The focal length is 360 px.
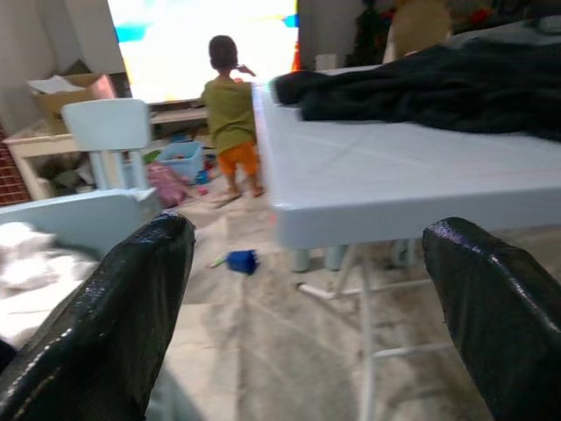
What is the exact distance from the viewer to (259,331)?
1044mm

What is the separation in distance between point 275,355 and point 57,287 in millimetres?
713

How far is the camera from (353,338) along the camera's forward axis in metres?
1.001

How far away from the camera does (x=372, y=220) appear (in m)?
0.263

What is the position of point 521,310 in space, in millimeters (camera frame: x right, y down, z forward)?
(43, 19, 64)

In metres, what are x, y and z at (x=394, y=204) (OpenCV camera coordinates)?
(0.082, -0.002, 0.260)

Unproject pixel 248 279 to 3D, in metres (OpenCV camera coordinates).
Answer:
(-0.117, 0.251, 1.232)

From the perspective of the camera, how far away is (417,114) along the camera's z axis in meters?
0.433

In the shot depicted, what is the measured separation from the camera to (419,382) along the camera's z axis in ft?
2.873

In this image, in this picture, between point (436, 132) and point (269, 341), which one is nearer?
point (436, 132)

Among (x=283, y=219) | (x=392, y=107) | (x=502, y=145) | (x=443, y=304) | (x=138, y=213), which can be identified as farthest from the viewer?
(x=138, y=213)

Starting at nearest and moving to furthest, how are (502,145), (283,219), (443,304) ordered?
(443,304), (283,219), (502,145)

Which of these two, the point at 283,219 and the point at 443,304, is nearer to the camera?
the point at 443,304

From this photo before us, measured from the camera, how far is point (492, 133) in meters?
0.381

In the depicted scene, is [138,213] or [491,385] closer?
[491,385]

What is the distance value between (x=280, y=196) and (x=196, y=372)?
0.841 meters

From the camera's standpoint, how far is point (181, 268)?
88mm

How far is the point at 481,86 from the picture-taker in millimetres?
404

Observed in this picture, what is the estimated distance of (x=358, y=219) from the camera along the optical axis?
263 millimetres

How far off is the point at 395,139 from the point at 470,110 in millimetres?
102

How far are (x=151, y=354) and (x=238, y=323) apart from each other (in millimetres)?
1058

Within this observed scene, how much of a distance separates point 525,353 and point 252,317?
107.7cm

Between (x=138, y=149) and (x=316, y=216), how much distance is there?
1173 millimetres
